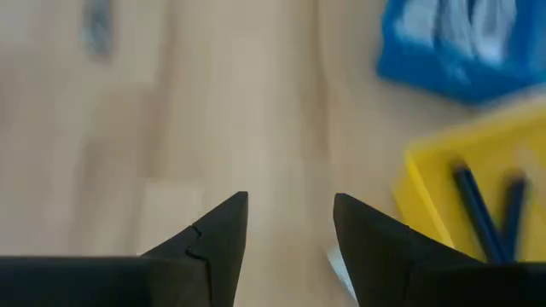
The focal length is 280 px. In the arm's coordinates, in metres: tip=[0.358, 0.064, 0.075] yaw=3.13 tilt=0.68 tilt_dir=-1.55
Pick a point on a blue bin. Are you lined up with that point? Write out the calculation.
Blue bin: at (432, 68)
Where the gripper would land, going straight down: (289, 221)
Error right in the picture ≈ 0.100 m
Error up in the picture ≈ 0.101 m
Picture right, in the arm's axes = (cos(yaw), sin(yaw)) = (cos(3.13), sin(3.13)) = (-1.000, 0.012)
Picture up, in the arm's axes = (-sin(yaw), cos(yaw)) = (-0.012, -1.000)
Move = error right × picture right + error up × picture up = 0.100 × (-1.000, 0.012) + 0.101 × (-0.012, -1.000) = (-0.101, -0.100) m
New position = tip + move = (0.358, 0.064) + (-0.101, -0.100) = (0.257, -0.036) m
Length of the move = √((-0.101)² + (-0.100)²) = 0.142 m
Lined up (within 0.02 m)? 0.142 ≥ 0.02, so no
